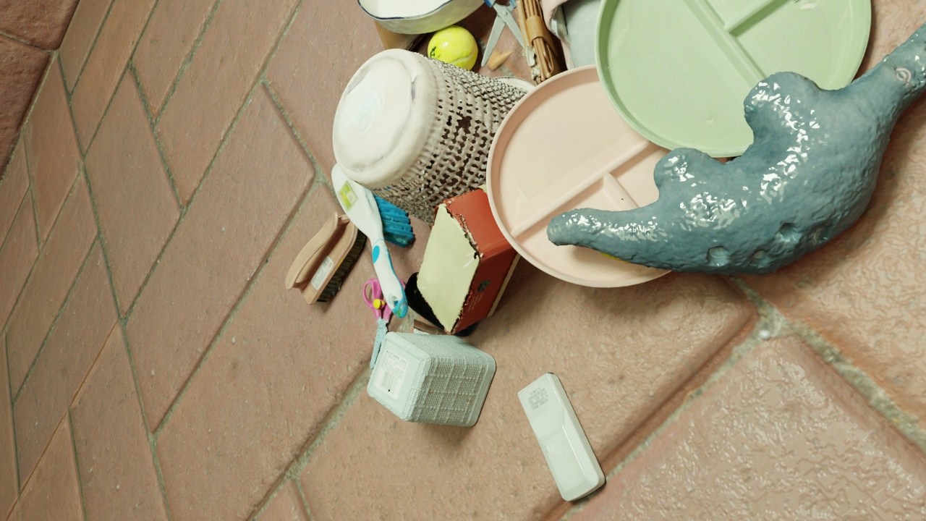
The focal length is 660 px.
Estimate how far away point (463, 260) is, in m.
0.689
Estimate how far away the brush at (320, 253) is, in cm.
97.5
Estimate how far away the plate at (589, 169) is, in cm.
64.4
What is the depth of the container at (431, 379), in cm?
76.4
